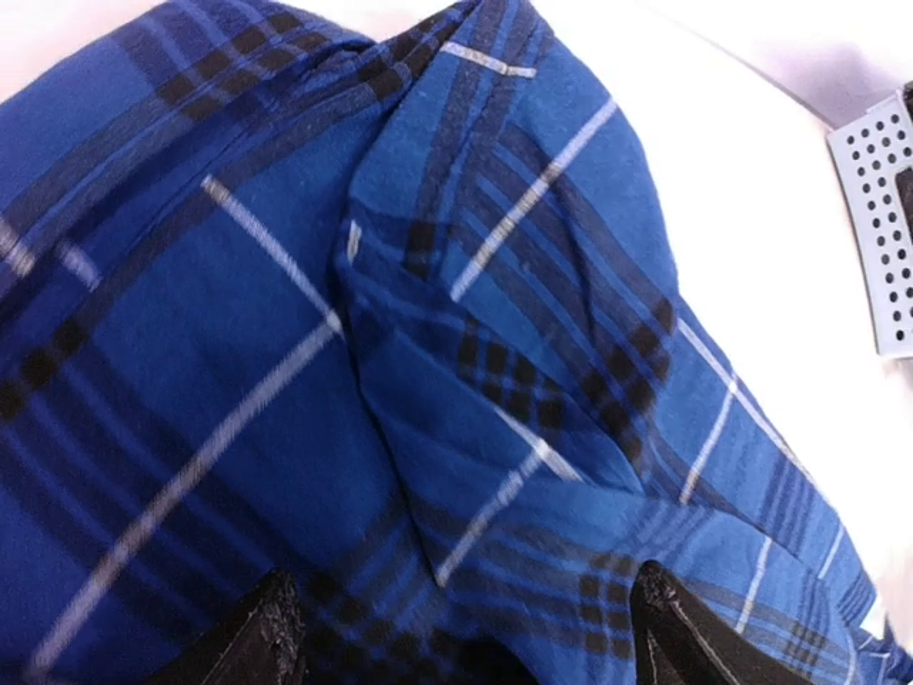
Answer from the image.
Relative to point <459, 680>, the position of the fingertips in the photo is higher.
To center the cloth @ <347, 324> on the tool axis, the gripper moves 3.0 centimetres to the left and 3.4 centimetres up.
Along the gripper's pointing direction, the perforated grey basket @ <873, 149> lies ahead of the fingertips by 25.4 centimetres.
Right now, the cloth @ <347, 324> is 7.3 centimetres from the gripper tips.
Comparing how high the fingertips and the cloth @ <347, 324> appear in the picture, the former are lower.
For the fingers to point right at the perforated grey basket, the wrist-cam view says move up.
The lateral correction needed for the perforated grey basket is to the right.
